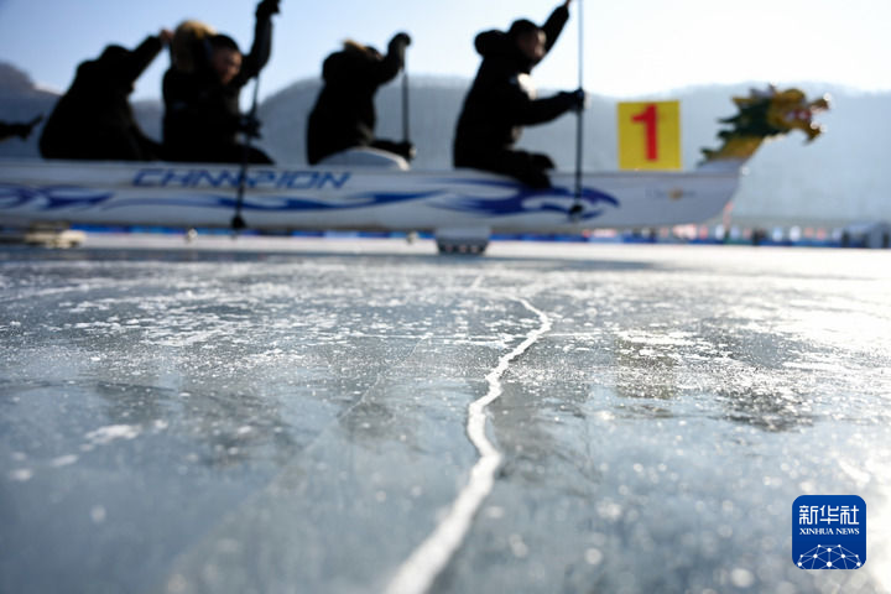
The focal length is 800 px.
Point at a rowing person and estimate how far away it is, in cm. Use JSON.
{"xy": [355, 107], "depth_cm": 458.1}
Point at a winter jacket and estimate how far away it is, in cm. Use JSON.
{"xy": [504, 97], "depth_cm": 420.4}
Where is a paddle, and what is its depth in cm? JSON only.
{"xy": [244, 166], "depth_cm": 435.2}
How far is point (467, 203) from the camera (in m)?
4.35
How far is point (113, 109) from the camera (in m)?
4.62
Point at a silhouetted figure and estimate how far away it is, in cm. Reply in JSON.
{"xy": [103, 109], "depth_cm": 458.4}
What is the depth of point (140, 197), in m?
4.42
